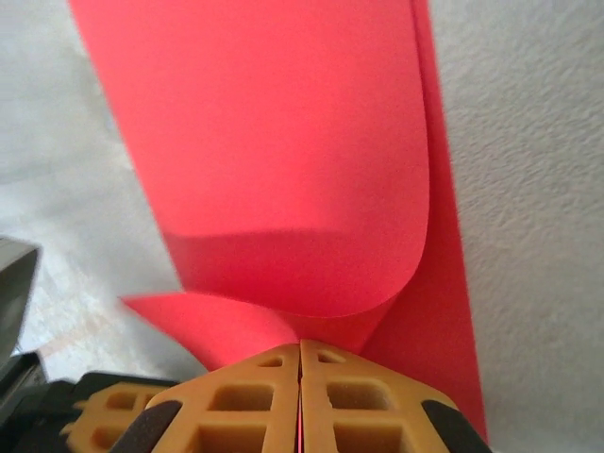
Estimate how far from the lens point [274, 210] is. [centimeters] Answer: 9.3
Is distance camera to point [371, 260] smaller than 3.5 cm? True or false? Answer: False
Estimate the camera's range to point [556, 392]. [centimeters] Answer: 6.6
